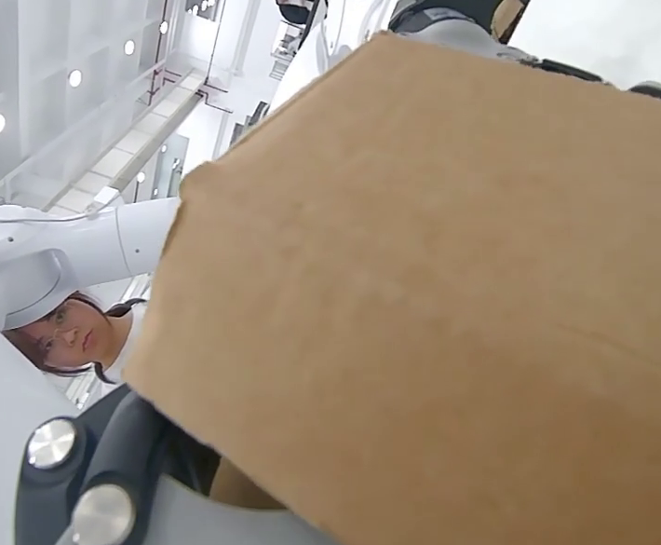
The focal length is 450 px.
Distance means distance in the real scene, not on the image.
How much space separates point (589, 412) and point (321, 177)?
0.047 metres

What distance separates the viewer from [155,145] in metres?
5.759

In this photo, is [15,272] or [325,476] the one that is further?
[15,272]

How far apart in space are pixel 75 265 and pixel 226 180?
0.512 metres

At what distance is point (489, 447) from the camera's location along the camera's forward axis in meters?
0.059

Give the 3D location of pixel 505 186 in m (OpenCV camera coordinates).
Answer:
(0.026, -0.013, 0.069)

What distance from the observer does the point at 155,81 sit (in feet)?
19.925

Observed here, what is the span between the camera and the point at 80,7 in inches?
174.07

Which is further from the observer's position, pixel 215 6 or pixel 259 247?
pixel 215 6

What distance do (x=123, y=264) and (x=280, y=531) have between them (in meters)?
0.503

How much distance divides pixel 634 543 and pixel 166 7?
24.539 feet

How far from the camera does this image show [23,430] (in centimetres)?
34.4

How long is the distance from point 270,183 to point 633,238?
5.4 cm

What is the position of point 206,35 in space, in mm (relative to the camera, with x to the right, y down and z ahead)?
(-1875, -3496, 5963)

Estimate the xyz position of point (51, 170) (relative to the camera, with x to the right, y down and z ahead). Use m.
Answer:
(-3.425, -1.231, 4.913)

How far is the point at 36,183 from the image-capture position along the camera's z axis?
4736 mm

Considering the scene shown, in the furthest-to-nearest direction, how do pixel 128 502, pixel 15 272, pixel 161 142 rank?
pixel 161 142 → pixel 15 272 → pixel 128 502

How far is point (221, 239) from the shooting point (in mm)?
63

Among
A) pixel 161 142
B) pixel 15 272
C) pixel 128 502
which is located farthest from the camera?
pixel 161 142

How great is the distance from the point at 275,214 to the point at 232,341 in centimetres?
1.9

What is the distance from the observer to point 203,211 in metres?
0.064

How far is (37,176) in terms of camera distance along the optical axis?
4729 millimetres

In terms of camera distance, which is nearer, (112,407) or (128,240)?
(112,407)
